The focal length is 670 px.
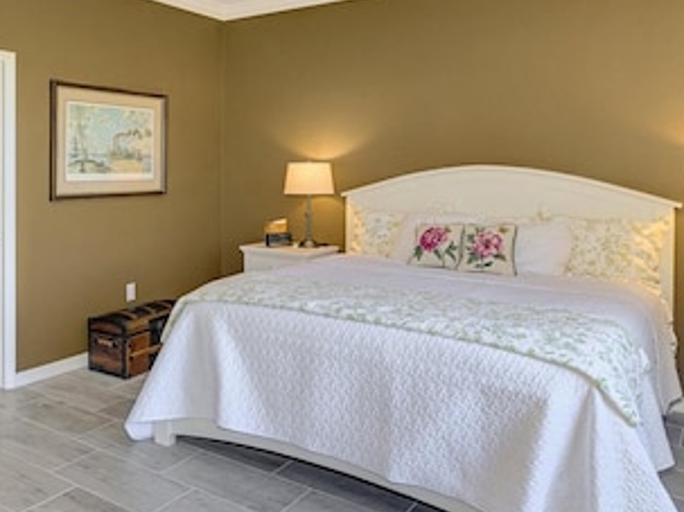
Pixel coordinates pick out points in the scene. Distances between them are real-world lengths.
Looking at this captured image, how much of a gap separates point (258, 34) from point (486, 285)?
3.03 meters

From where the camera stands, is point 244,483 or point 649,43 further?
point 649,43

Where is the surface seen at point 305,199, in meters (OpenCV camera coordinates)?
(-0.31, -0.46, 5.42)

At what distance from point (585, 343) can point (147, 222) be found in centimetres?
333

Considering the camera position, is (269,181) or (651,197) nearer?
(651,197)

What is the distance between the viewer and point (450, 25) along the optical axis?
4748 mm

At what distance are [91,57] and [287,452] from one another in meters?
2.91

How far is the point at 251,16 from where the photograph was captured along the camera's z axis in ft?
17.9

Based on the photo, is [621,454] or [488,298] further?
[488,298]

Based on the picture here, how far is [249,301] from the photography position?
10.5 feet

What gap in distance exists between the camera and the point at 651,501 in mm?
2412

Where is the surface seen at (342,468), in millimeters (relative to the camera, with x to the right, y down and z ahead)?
(-31, 885, 3054)

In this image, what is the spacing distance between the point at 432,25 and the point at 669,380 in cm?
259

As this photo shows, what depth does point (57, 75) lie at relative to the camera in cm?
407

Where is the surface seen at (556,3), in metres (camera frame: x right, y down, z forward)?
(1.32, -1.62, 4.43)

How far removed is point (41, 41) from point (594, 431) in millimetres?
3620

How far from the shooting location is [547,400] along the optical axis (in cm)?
252

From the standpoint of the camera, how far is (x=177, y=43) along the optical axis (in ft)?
16.7

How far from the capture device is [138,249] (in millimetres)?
4941

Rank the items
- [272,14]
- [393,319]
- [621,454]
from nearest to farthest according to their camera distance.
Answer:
[621,454] → [393,319] → [272,14]

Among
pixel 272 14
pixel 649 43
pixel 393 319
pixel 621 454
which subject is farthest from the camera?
pixel 272 14

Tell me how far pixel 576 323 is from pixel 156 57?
3.53 m

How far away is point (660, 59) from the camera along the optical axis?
4.24 meters
